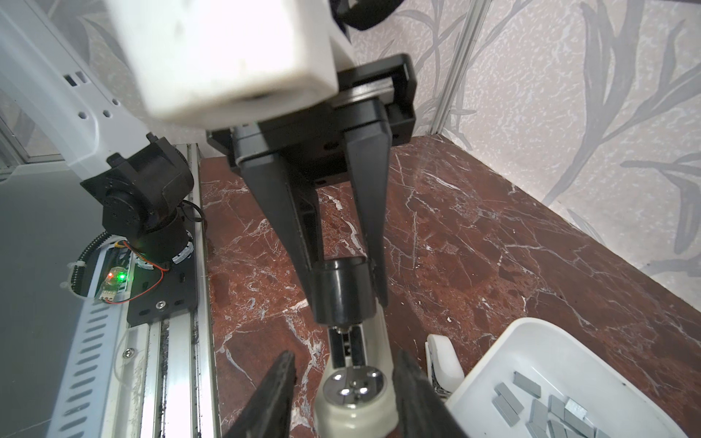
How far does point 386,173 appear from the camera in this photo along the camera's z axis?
10.7 centimetres

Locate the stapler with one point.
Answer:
(354, 394)

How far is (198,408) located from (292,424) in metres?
0.092

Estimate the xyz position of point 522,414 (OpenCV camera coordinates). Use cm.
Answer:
(19.7, 19.7, 26.8)

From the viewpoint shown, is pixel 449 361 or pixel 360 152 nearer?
pixel 360 152

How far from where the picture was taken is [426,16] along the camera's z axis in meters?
0.625

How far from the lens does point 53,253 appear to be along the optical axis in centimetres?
33.7

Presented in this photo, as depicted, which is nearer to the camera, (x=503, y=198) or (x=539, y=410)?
(x=539, y=410)

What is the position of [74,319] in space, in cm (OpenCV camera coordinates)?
(-30.6, 10.5, 28.2)

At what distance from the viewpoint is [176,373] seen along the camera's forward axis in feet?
0.847

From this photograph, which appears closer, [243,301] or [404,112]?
[404,112]

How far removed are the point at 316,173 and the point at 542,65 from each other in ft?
2.308

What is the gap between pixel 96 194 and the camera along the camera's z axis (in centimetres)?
25.0

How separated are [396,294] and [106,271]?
1.298ft

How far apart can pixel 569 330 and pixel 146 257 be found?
1.906ft

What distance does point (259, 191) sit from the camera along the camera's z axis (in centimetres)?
11.3

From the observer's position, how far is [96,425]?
8.71 inches

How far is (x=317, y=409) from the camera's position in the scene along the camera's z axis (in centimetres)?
10.1
